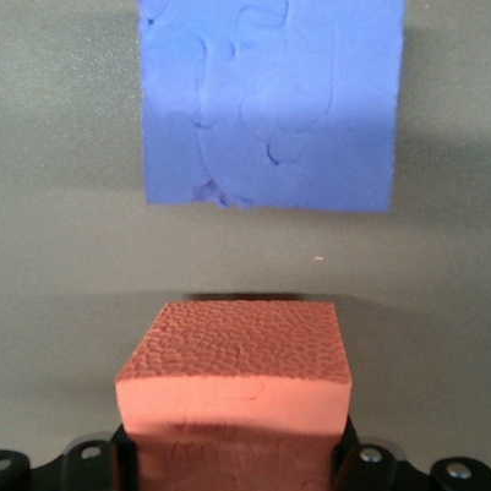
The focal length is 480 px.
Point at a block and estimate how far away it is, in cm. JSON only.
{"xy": [273, 48], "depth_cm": 11.0}
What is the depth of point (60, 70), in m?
0.166
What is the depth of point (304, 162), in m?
0.116
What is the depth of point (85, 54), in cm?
16.5
